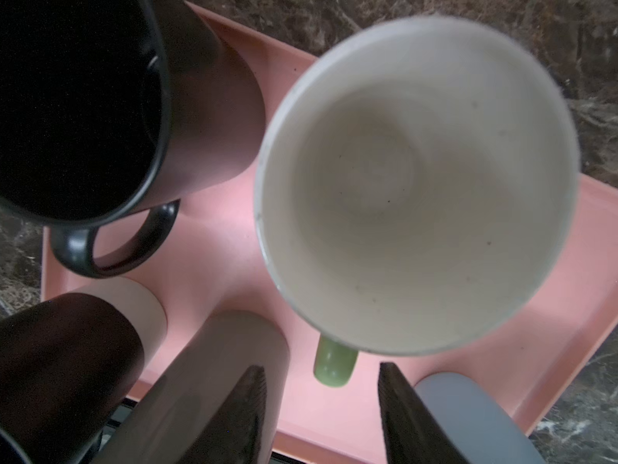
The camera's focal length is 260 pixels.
Operator: How far left or right should I steer the arm to line up with the pink rectangular tray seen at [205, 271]?
A. 87 millimeters to the left B. 87 millimeters to the right
Robot: A
Operator: How much farther forward along the approach axis is the pink rectangular tray than the fingertips?
A. 59 millimeters B. 22 millimeters C. 36 millimeters D. 96 millimeters
Robot: D
